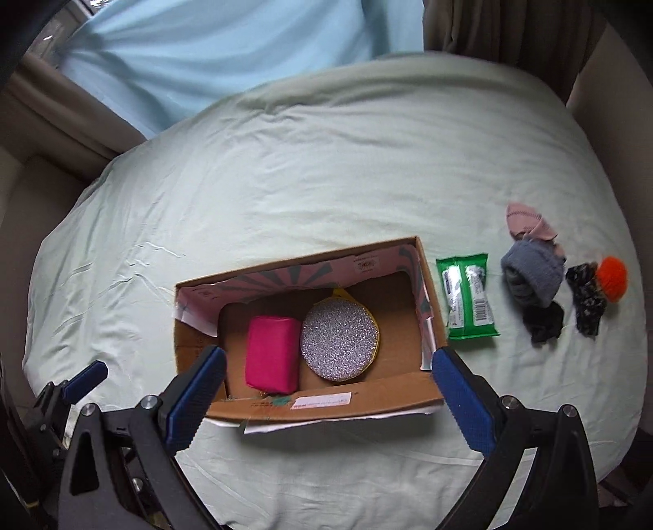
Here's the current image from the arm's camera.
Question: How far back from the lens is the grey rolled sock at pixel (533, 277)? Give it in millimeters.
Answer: 212 millimetres.

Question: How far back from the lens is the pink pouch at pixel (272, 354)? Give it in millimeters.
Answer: 293 millimetres.

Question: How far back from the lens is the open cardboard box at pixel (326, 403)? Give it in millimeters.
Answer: 235 millimetres.

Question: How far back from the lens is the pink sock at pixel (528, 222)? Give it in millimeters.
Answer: 261 millimetres.

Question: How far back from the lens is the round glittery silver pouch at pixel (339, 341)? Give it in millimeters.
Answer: 298 millimetres.

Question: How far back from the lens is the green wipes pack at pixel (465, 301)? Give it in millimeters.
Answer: 263 millimetres.

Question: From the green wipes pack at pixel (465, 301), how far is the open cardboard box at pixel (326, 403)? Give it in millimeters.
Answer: 194 millimetres.

